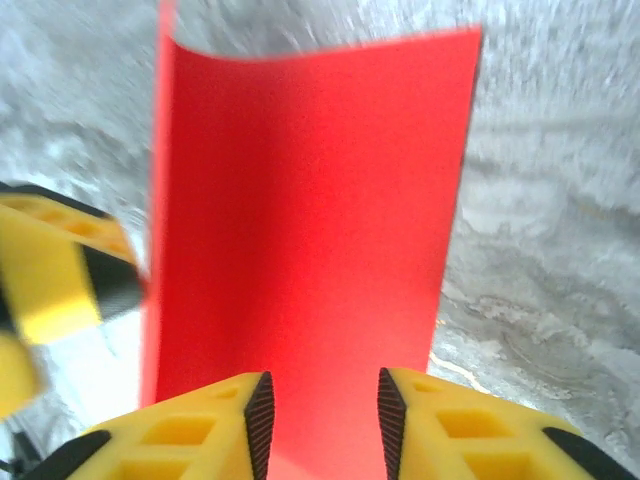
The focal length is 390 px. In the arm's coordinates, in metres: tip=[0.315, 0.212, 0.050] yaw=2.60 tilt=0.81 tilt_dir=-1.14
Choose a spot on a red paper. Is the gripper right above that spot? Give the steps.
Red paper: pixel (307, 170)
Going straight down, the gripper lands at: (402, 351)
Error right in the image ~ -0.035 m
Error up in the image ~ 0.060 m
Image right, in the arm's axes = (cos(yaw), sin(yaw)) = (cos(2.60), sin(2.60)) = (-0.857, 0.516)
Image up, in the arm's axes = (-sin(yaw), cos(yaw)) = (-0.516, -0.857)
Move = error right * image right + error up * image up = -0.035 * (-0.857, 0.516) + 0.060 * (-0.516, -0.857) = (-0.001, -0.069) m
New position = tip + move = (0.315, 0.212) + (-0.001, -0.069) = (0.314, 0.143) m
Distance to move = sqrt((-0.001)**2 + (-0.069)**2) = 0.069 m
Lined up (within 0.02 m)? 0.069 >= 0.02, so no
